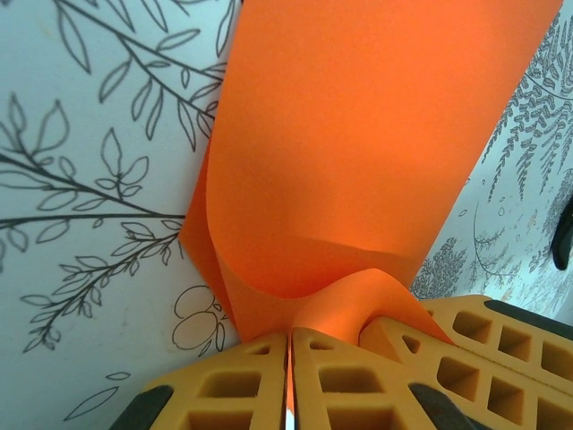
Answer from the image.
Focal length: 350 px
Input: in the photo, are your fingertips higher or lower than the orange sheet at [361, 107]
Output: lower
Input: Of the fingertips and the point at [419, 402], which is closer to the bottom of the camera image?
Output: the point at [419, 402]
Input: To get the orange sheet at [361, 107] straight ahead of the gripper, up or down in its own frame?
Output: up
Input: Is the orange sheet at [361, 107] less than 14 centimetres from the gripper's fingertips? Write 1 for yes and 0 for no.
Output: 1
